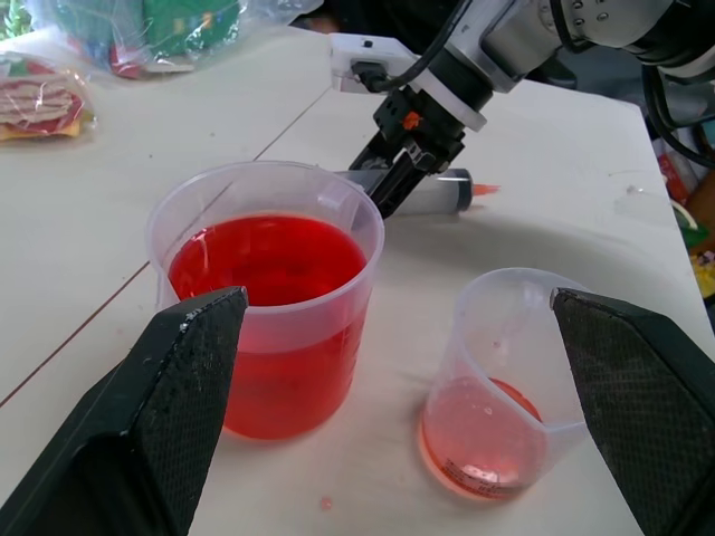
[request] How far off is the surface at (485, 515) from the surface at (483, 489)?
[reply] 1.1 cm
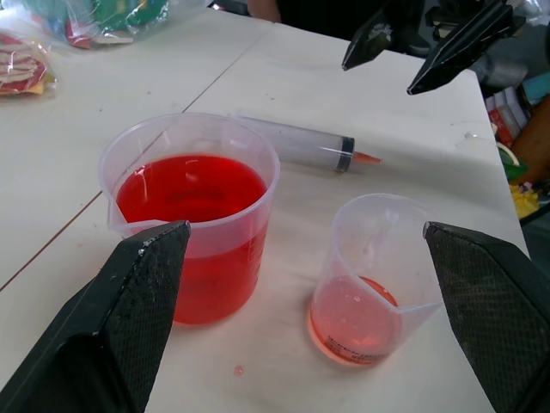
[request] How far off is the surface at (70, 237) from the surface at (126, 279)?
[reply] 22.3 cm
